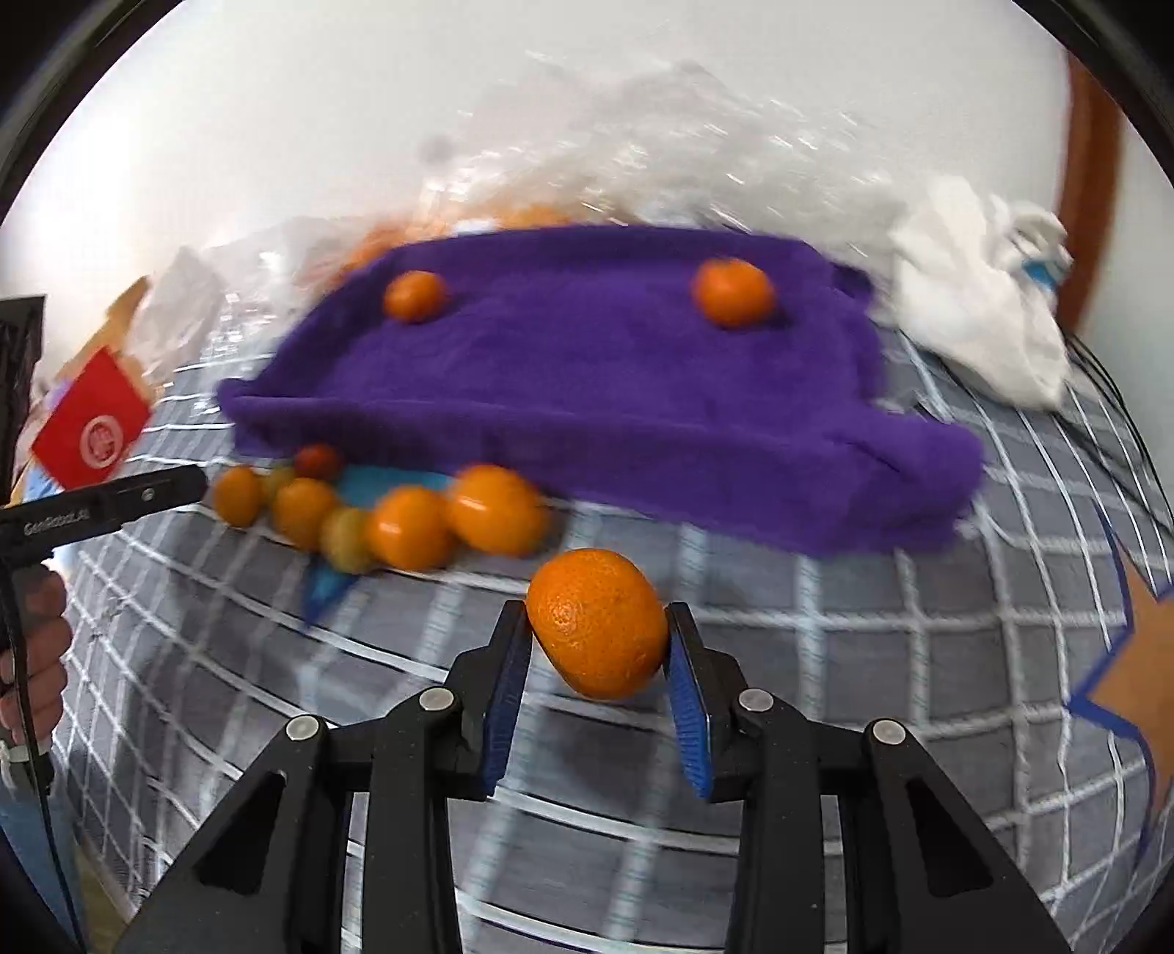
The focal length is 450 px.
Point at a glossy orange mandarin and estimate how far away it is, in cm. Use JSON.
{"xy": [596, 617], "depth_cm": 9.5}
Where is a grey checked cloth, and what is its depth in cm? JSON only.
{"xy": [238, 654], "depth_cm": 14.8}
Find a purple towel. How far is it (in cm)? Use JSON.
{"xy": [572, 365], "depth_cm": 22.9}
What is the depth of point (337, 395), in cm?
24.6
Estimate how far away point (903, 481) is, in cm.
12.9
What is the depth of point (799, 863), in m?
0.04
